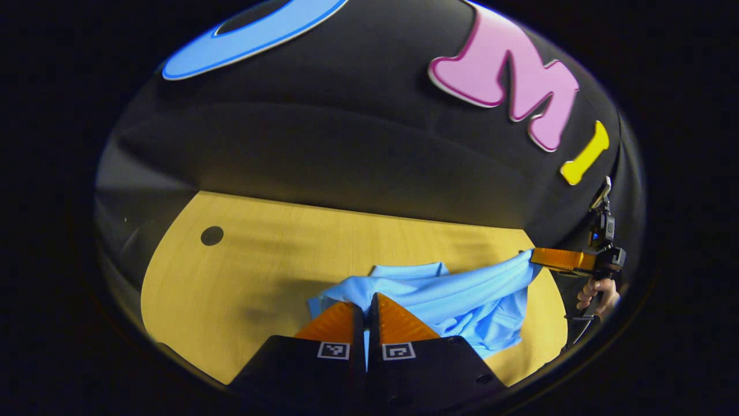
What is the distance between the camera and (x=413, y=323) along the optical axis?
0.293 feet

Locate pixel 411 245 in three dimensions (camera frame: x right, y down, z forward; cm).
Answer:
(8.7, 7.4, 38.5)

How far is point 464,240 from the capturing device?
0.445m

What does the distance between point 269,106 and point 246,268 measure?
276 millimetres

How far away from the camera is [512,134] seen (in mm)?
196

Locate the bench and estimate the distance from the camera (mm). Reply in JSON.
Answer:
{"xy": [260, 260], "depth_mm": 266}

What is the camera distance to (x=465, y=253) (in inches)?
16.04

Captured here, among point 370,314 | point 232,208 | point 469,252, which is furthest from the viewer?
point 469,252

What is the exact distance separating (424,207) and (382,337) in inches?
13.63

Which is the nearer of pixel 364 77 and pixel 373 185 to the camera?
pixel 364 77

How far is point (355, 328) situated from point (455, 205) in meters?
0.366

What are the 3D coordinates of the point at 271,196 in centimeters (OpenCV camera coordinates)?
(-21.3, -4.4, 35.7)

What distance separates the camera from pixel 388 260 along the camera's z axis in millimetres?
342

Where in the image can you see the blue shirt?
[456,294]

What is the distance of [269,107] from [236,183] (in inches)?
8.61

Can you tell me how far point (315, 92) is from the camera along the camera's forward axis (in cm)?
16.5

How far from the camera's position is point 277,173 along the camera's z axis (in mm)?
292

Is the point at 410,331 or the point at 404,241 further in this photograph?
the point at 404,241

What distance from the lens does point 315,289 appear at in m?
0.260
